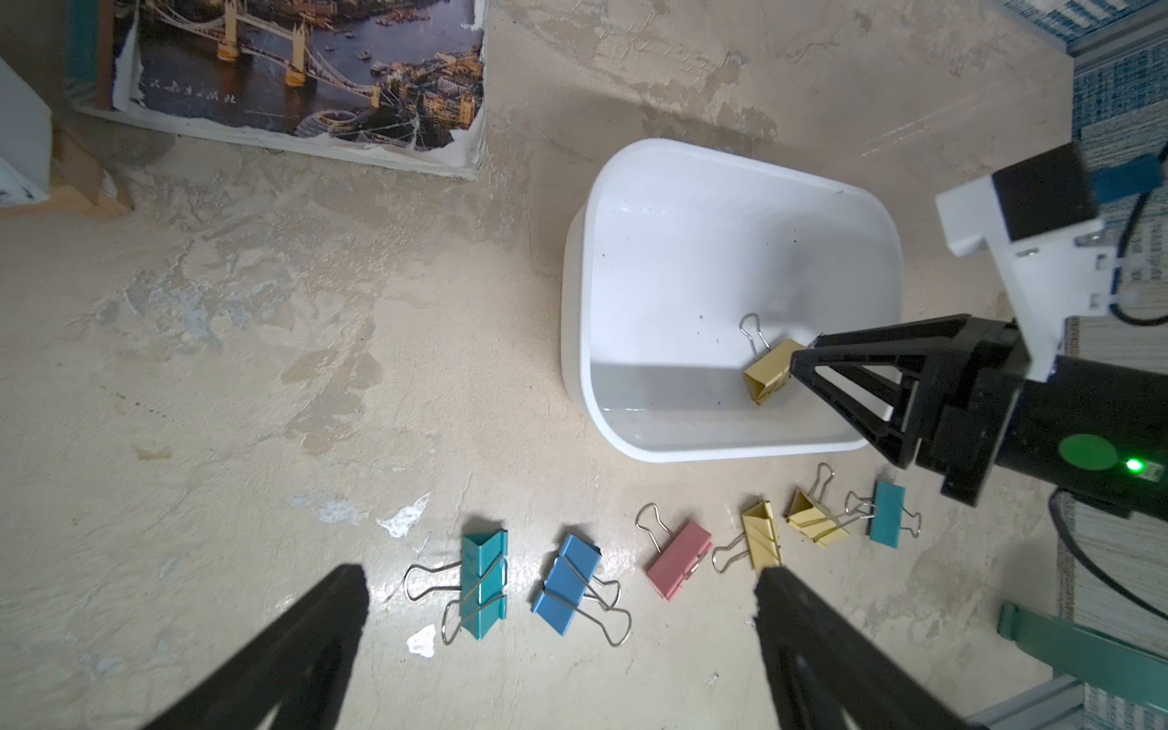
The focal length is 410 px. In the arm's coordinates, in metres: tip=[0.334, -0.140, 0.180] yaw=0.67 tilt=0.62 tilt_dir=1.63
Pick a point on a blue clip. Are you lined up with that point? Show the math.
Blue clip: at (573, 569)
Spot straight below the gripper: (462, 452)
Error right in the picture ≈ 0.067 m
Error up in the picture ≈ -0.071 m
Picture right, in the arm's axes = (cos(yaw), sin(yaw)) = (cos(0.67), sin(0.67)) = (0.784, 0.621)
Picture up, in the arm's axes = (-sin(yaw), cos(yaw)) = (-0.621, 0.784)
Move = error right × picture right + error up × picture up = 0.067 × (0.784, 0.621) + (-0.071) × (-0.621, 0.784) = (0.097, -0.014) m
New position = tip + move = (0.334, -0.140) + (0.097, -0.014) = (0.431, -0.154) m
Distance to move = √(0.097² + (-0.014)²) = 0.098 m
Lined up (within 0.02 m)? 0.098 ≥ 0.02, so no
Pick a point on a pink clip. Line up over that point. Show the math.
Pink clip: at (687, 549)
Spot straight below the gripper: (462, 452)
Error right in the picture ≈ 0.154 m
Error up in the picture ≈ -0.072 m
Picture right, in the arm's axes = (cos(yaw), sin(yaw)) = (cos(0.67), sin(0.67)) = (0.784, 0.621)
Picture up, in the arm's axes = (-sin(yaw), cos(yaw)) = (-0.621, 0.784)
Move = error right × picture right + error up × picture up = 0.154 × (0.784, 0.621) + (-0.072) × (-0.621, 0.784) = (0.165, 0.039) m
New position = tip + move = (0.334, -0.140) + (0.165, 0.039) = (0.499, -0.101) m
Distance to move = √(0.165² + 0.039²) = 0.170 m
Already lined up (within 0.02 m)? 0.170 ≥ 0.02, so no
